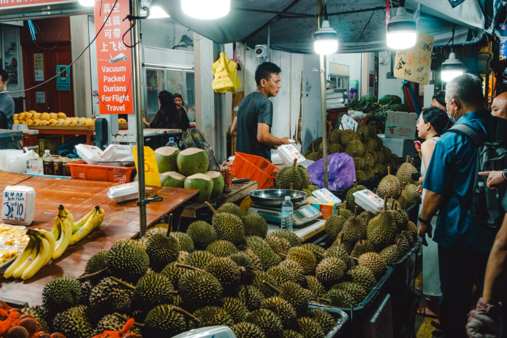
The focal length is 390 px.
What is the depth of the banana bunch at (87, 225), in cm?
222.5
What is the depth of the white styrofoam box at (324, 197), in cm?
346.3
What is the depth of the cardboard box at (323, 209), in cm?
328.9
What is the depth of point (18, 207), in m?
2.332
